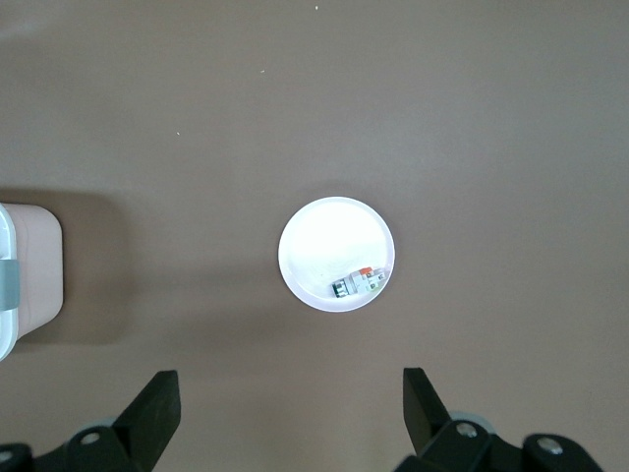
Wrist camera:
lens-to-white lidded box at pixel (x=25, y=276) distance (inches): 21
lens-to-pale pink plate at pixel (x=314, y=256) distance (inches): 25
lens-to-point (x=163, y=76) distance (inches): 24
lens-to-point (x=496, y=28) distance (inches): 23
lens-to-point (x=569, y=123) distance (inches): 24
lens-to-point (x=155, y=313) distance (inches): 25
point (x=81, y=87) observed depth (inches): 24
